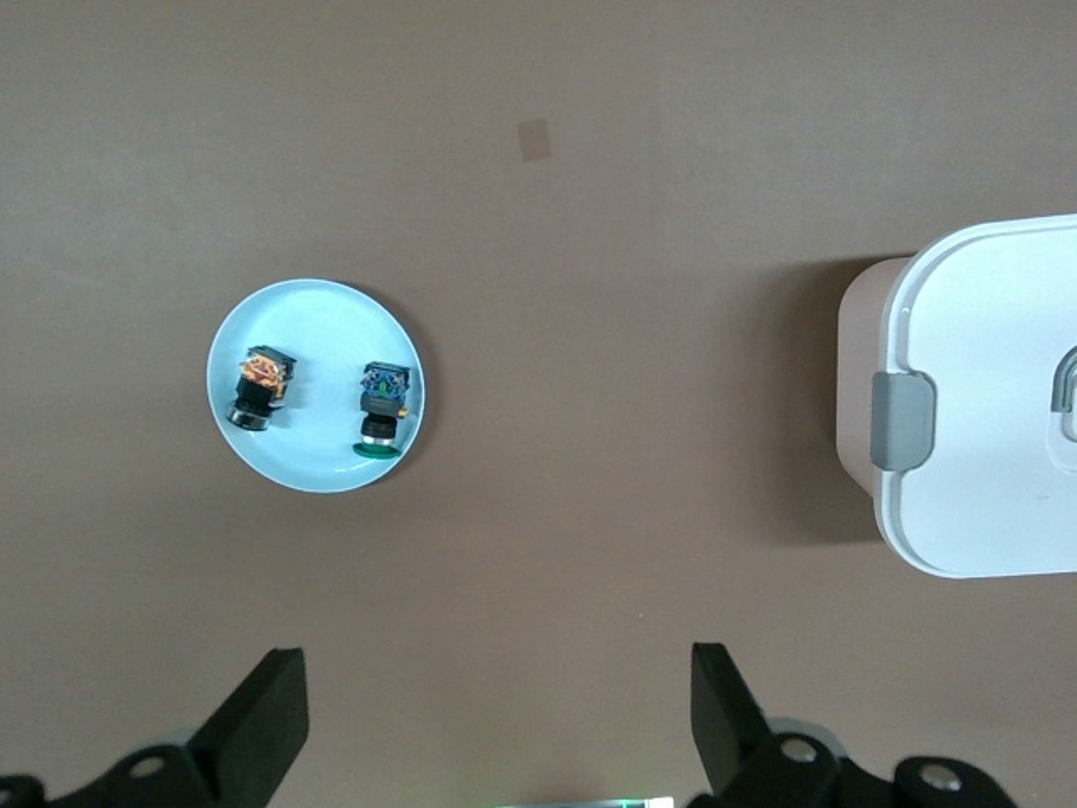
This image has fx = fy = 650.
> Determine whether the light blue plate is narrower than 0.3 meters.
yep
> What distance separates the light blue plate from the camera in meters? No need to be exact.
about 0.55 meters
